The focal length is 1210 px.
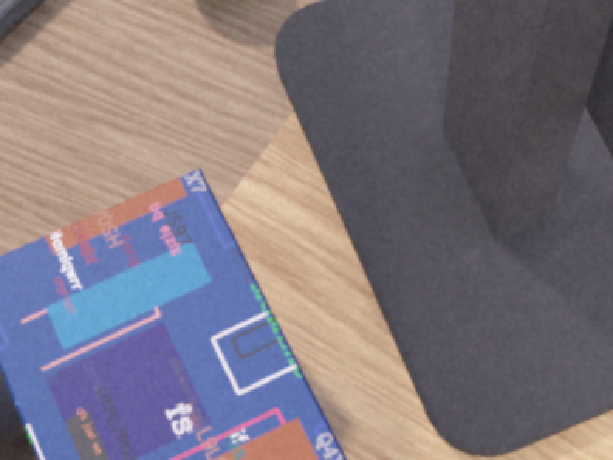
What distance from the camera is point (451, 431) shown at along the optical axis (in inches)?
18.35

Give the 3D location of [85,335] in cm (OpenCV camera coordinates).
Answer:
(-5.2, 2.5, 29.3)

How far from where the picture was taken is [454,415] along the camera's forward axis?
46.8 cm

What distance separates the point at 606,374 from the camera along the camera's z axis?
1.544 feet

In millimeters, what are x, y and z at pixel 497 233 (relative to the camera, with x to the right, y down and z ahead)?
(78, 1, 488)

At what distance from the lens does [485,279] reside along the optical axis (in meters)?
0.490

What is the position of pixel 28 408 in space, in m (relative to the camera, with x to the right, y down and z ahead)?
(-0.064, 0.041, 0.287)

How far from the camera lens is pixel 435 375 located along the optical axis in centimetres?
47.5

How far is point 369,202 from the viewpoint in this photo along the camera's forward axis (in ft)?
1.661

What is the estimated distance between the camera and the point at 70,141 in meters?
0.540

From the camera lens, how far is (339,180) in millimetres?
511

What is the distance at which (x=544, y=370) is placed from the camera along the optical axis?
47.3cm
